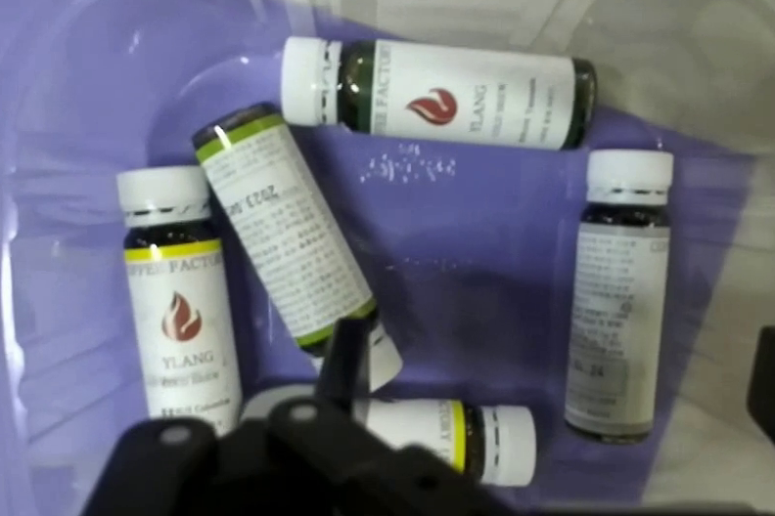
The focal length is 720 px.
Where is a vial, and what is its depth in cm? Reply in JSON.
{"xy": [389, 87], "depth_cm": 18.1}
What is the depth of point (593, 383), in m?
0.194
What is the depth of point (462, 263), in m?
0.207
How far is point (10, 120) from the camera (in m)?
0.191
